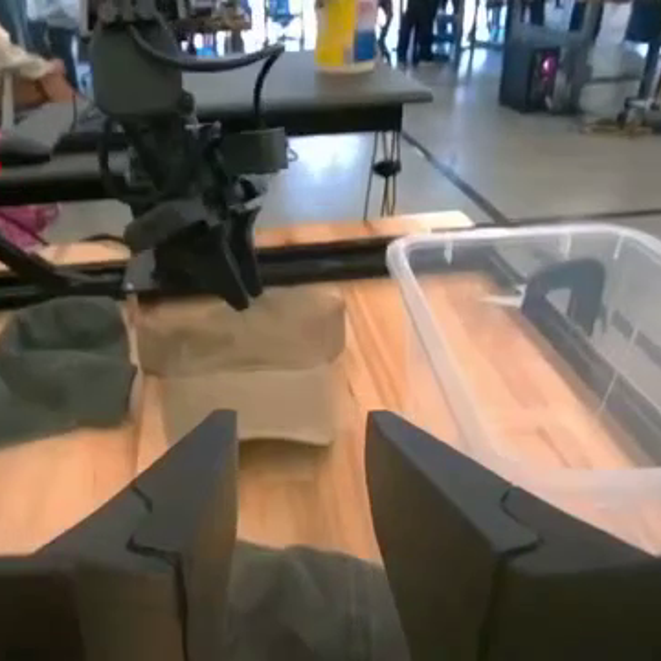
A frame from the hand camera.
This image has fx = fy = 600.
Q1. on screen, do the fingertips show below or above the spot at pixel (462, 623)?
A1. In the camera image, the fingertips are above the spot at pixel (462, 623).

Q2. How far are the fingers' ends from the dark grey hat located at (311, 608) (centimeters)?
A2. About 25 centimeters.

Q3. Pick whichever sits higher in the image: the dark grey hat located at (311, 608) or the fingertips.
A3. The fingertips are higher in the image.

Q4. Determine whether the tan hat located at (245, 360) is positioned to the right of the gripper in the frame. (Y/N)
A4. N.

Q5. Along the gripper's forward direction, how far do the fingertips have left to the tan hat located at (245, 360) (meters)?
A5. 0.38 meters along the approach axis.

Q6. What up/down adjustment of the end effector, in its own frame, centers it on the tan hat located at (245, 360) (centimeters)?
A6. It's 15 centimeters down.

